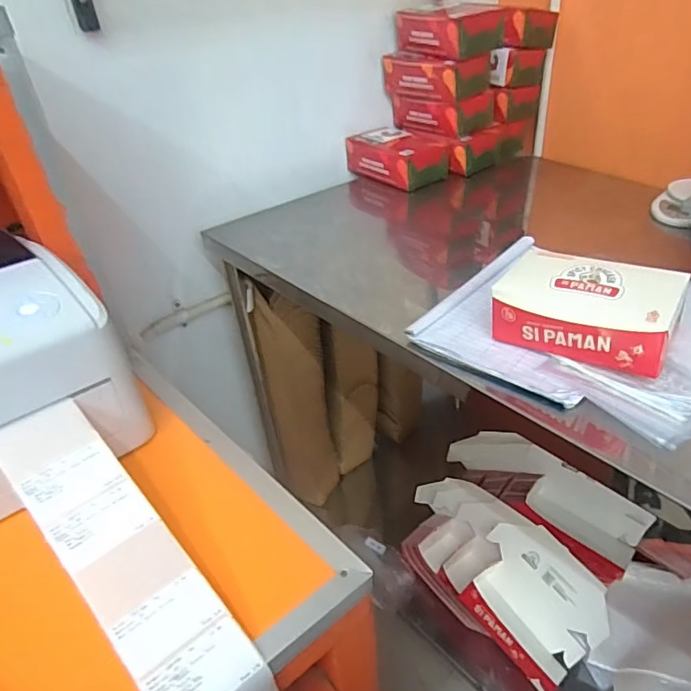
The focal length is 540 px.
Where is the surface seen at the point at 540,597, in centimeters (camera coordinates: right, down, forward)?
(40.3, 52.2, 103.4)

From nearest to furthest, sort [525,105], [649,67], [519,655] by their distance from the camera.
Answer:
[519,655]
[649,67]
[525,105]

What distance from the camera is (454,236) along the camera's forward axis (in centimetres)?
116.5

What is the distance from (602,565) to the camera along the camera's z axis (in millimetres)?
965

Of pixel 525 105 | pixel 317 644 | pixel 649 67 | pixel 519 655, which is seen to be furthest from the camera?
pixel 525 105

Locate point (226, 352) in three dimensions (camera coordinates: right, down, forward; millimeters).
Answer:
(-225, 19, 1087)

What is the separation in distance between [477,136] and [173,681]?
102.0 centimetres

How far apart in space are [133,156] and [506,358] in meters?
0.654

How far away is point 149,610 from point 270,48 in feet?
2.965

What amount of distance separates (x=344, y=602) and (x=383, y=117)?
0.990 meters

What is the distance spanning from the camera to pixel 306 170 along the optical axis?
3.526 ft

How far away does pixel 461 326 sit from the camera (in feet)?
2.080

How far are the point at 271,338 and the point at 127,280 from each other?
0.821 feet

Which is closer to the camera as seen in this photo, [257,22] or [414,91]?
[257,22]

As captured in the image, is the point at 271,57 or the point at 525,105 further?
the point at 525,105

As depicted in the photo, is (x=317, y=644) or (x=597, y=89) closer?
(x=317, y=644)

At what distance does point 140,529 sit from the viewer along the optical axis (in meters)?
0.382

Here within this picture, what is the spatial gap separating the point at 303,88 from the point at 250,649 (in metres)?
0.945

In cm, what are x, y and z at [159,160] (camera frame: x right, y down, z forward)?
(-28.4, -28.4, 92.2)

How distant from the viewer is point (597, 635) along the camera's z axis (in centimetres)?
93.4

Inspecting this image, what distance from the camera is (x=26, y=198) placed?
1.761ft

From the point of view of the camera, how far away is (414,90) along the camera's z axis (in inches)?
41.96

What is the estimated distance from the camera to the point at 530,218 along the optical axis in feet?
4.382
